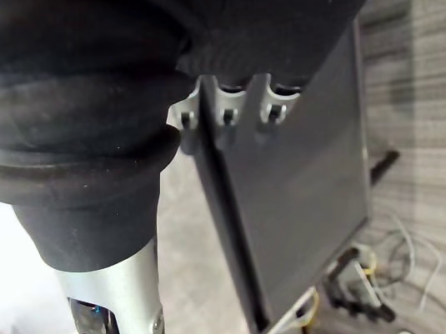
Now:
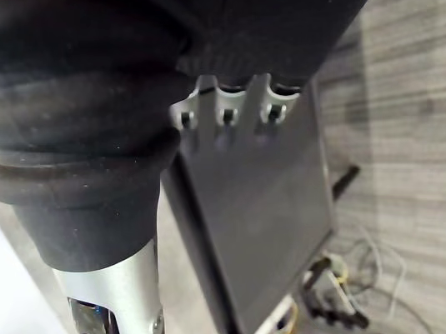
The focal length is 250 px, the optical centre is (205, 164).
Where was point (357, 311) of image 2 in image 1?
[383, 304]
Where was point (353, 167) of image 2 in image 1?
[391, 151]
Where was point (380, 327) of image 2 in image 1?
[407, 322]
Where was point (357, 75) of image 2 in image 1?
[404, 49]
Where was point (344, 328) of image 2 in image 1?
[368, 320]
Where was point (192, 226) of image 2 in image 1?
[222, 204]
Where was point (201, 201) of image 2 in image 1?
[232, 178]
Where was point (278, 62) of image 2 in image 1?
on the gripper
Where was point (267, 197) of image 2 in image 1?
[301, 178]
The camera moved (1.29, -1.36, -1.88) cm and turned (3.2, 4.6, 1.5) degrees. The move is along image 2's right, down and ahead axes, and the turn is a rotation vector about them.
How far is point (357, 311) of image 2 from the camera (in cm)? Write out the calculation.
In image 1: (383, 304)
Lens distortion: small
With the camera's turn undone = (383, 304) rotated by (-3.2, -4.6, -1.5) degrees = (363, 310)
Disparity in x = 363 - 357 = 6 px, too small to triangulate
Depth by eye ≈ 88.2 cm
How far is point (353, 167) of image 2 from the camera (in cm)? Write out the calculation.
In image 1: (391, 151)
Lens distortion: small
With the camera's turn undone = (391, 151) rotated by (-3.2, -4.6, -1.5) degrees = (361, 161)
Disparity in x = 361 - 353 = 8 px, too small to triangulate
Depth by eye ≈ 69.9 cm
